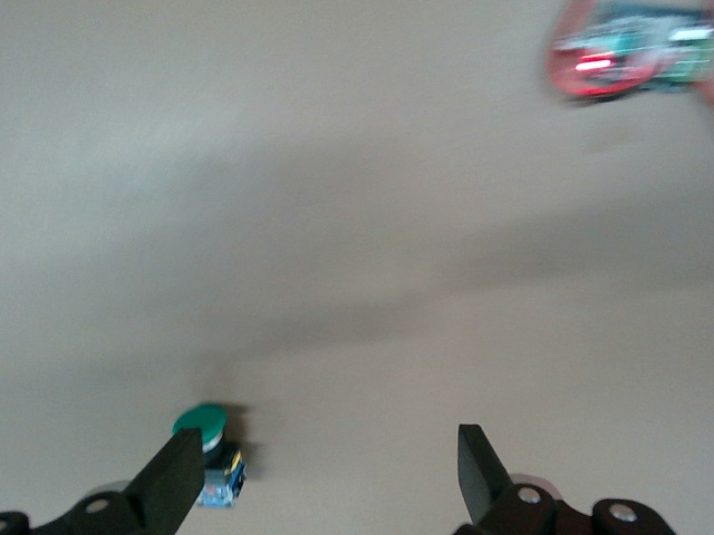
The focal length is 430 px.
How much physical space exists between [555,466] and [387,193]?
0.235m

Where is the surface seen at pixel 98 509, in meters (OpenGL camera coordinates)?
(-0.061, -0.056, -0.101)

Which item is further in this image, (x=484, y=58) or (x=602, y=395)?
(x=602, y=395)

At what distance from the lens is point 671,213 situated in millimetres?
240

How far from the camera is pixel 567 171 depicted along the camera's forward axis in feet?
0.783

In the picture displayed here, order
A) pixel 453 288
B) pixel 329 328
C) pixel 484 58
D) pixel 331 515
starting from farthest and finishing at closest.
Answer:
pixel 331 515, pixel 329 328, pixel 453 288, pixel 484 58

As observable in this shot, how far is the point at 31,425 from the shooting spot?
1.202 feet

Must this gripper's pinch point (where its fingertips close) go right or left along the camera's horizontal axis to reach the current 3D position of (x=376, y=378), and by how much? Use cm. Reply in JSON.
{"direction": "right", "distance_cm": 2.2}

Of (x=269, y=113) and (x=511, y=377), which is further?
(x=511, y=377)

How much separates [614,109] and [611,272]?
0.093m

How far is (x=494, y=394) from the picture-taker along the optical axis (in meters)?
0.298

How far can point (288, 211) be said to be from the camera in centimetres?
26.7

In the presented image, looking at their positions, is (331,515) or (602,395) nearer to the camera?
(602,395)

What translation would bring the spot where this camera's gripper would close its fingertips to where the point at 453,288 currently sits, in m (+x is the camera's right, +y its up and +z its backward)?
(0.069, 0.052, -0.109)

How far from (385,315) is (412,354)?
0.034 m

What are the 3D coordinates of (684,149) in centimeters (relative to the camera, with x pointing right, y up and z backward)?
(17.2, 6.5, -22.7)

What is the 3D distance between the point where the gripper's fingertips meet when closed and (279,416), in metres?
0.180

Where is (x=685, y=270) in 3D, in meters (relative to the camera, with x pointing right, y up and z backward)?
(0.190, 0.001, -0.251)

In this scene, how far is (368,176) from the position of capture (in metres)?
0.254

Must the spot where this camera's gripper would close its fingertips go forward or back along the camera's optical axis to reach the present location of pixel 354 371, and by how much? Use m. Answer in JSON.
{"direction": "forward", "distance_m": 0.141}

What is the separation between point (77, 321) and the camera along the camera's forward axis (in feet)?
1.048

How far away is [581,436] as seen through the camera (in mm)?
301

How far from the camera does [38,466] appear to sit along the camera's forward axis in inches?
15.16

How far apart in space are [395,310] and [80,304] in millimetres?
229

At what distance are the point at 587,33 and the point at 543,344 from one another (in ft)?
0.586

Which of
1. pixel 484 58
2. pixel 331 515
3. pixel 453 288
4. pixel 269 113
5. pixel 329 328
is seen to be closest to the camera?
pixel 484 58

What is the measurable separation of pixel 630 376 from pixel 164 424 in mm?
346
